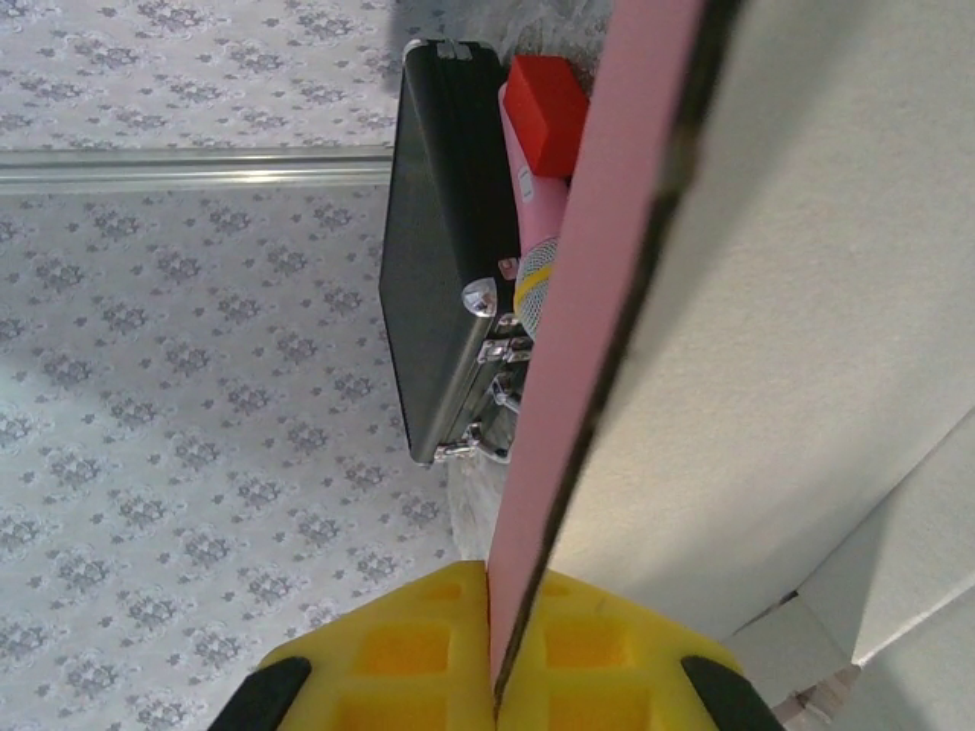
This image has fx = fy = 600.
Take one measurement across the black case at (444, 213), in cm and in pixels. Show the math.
True size ≈ 30.7 cm
Endpoints: (429, 41), (466, 449)
Size in the image = √((466 - 429)² + (449 - 41)²) = 410 px
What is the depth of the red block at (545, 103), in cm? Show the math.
True size ≈ 6.1 cm
Endpoints: (545, 57), (545, 175)
Size in the image = 175 - 57 = 118 px
Distance from the camera = focal length × true size / size in the image = 600 × 6.1 / 118 = 31.0 cm
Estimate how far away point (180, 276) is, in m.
0.74
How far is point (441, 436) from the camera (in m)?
0.49
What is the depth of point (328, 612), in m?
0.73
